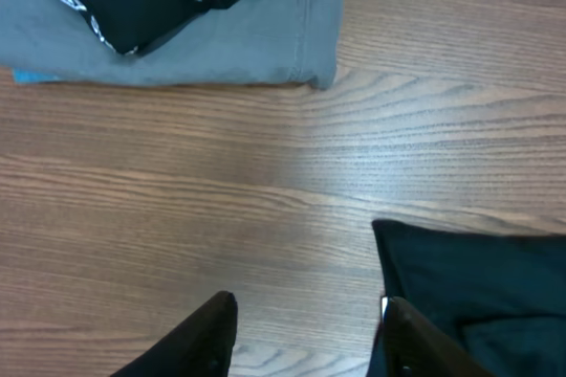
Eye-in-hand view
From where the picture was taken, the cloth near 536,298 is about 13.0in away.
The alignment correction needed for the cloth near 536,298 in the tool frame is 8.6in to the right and 6.6in down.
